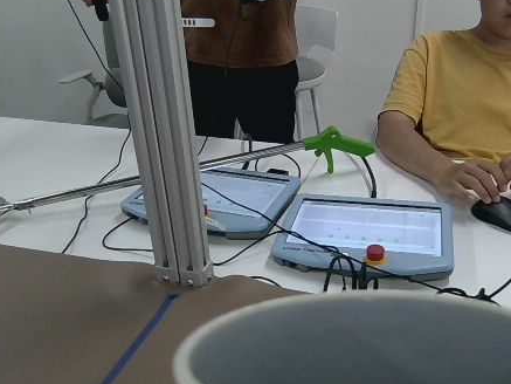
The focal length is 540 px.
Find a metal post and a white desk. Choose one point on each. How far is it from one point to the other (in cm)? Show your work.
Metal post: at (167, 122), depth: about 57.4 cm
White desk: at (20, 144), depth: about 135.5 cm
Difference in the image plane: about 60.5 cm
Depth difference = 135.5 - 57.4 = 78.1 cm
Total distance = sqrt(difference in the image plane^2 + depth difference^2) = sqrt(60.5^2 + 78.1^2) = 98.8 cm
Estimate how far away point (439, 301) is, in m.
0.155
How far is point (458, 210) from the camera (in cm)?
106.6
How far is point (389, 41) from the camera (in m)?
2.359
